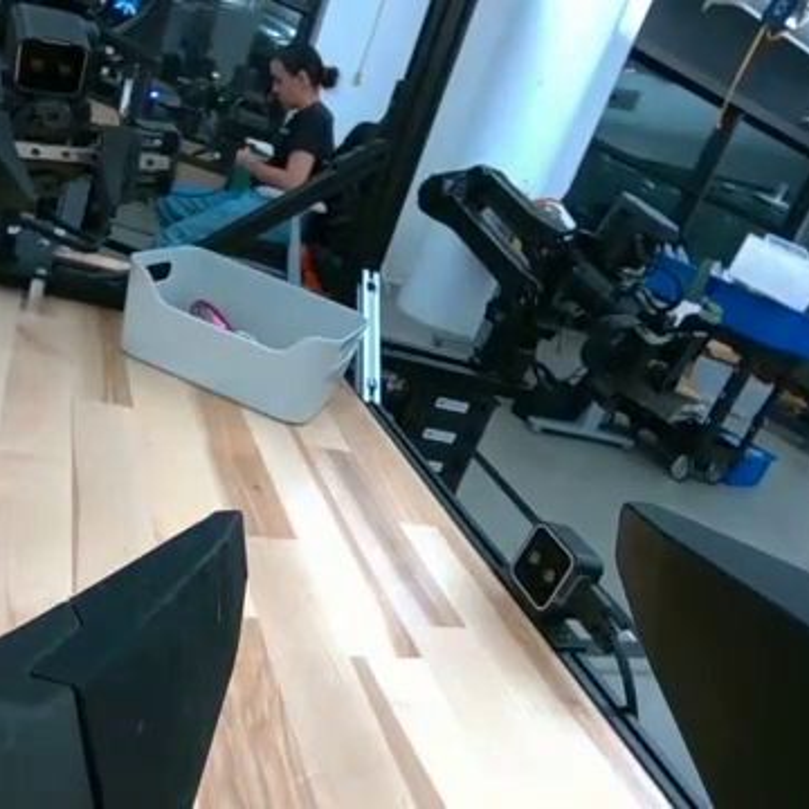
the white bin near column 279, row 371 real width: 19 cm.
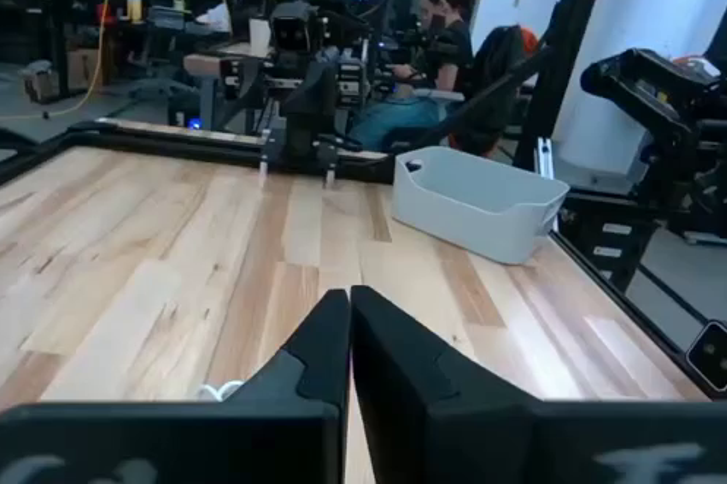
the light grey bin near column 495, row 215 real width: 19 cm.
